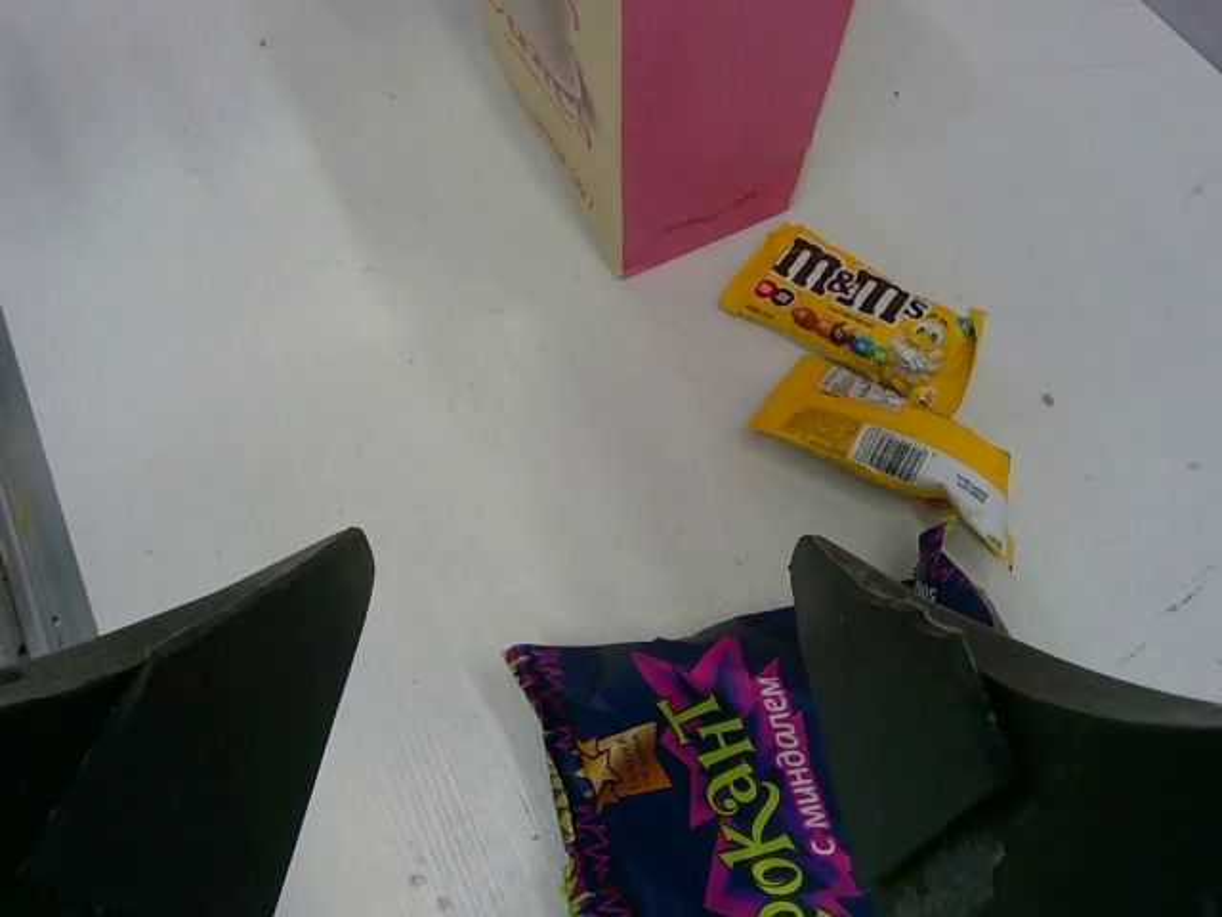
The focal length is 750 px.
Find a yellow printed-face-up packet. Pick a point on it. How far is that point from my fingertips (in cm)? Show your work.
Where the fingertips would meet: pixel (579, 553), depth ≈ 14.9 cm
Yellow printed-face-up packet: pixel (804, 287), depth ≈ 39.4 cm
Forward = object depth − fingertip depth = 39.4 − 14.9 = 24.5 cm
Right of the fingertips ≈ 10.8 cm
Down from the fingertips ≈ -11.3 cm
Straight-line distance = √(forward² + right² + down²) = √(24.5² + 10.8² + (-11.3)²) = 29.1 cm
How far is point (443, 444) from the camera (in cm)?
39.4
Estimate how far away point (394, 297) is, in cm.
42.4
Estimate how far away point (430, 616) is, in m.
0.365
